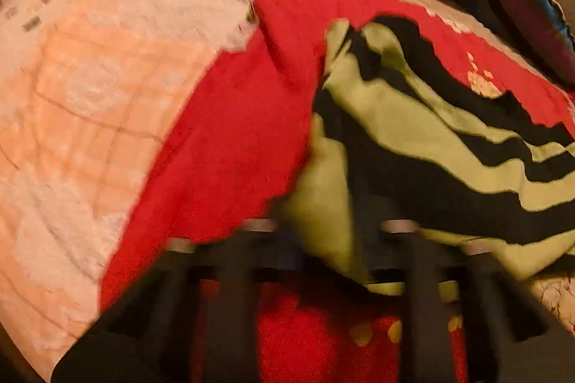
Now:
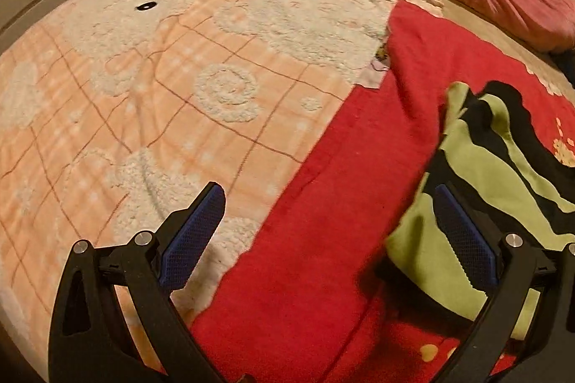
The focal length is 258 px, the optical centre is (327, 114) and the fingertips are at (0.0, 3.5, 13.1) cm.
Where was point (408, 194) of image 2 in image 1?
[286, 152]
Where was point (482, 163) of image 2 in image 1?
[381, 105]
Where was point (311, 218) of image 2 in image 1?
[172, 198]
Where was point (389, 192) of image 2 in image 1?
[261, 153]
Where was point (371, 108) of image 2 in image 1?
[236, 69]
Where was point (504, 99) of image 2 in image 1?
[393, 29]
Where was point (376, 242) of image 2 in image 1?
[256, 212]
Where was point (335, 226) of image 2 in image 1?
[200, 202]
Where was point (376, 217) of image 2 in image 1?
[249, 183]
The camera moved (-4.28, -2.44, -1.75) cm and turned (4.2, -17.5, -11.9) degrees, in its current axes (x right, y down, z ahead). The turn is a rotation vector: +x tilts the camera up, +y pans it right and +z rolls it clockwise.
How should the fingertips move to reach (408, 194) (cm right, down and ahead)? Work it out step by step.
Match in image 1: (286, 152)
Lens distortion: too large to triangulate
Depth by eye ≈ 17.7 cm
Right of the camera ≈ 5.9 cm
Down from the camera ≈ 5.9 cm
From the fingertips = (right, down, depth) - fingertips = (5.9, 5.9, 17.7) - (0.0, 3.5, 13.1) = (5.9, 2.4, 4.6) cm
Would the fingertips close on that exact spot? no
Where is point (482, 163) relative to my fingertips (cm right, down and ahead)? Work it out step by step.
Match in image 1: (381, 105)
Lens distortion: too large to triangulate
Depth by eye ≈ 16.4 cm
Right of the camera ≈ 11.5 cm
Down from the camera ≈ 3.6 cm
From the fingertips = (right, down, depth) - fingertips = (11.5, 3.6, 16.4) - (0.0, 3.5, 13.1) = (11.5, 0.1, 3.3) cm
Would the fingertips close on that exact spot? no
